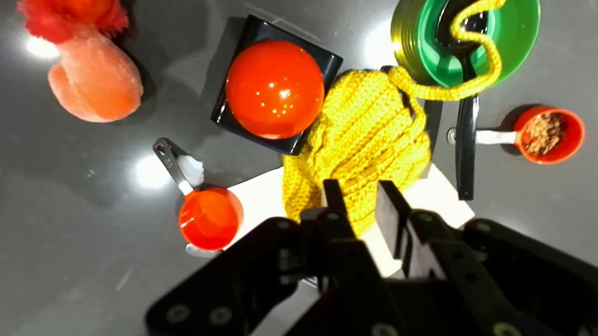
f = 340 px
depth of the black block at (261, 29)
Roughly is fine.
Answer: 31 cm
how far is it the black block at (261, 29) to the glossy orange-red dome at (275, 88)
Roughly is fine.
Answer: 6 cm
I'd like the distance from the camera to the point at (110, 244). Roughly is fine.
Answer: 47 cm
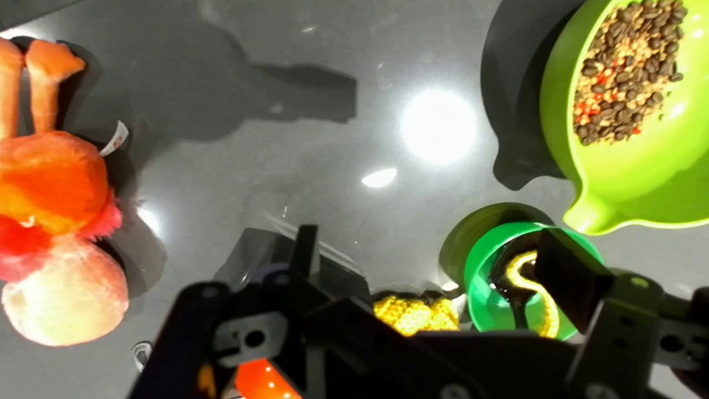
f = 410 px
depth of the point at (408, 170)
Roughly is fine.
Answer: 36 cm
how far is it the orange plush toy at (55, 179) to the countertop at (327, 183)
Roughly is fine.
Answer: 19 cm
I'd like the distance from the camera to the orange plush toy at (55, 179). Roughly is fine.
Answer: 27 cm
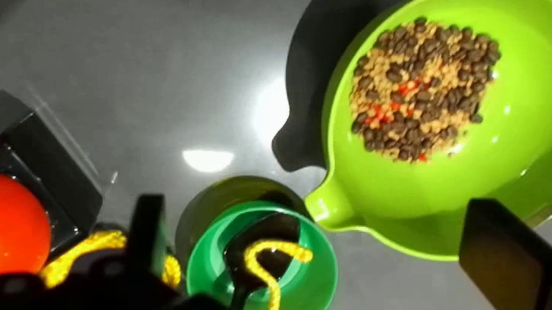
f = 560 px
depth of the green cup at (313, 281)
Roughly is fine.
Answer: 47 cm
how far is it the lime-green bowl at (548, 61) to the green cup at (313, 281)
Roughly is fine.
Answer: 24 cm
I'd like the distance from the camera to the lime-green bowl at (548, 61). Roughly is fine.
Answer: 42 cm
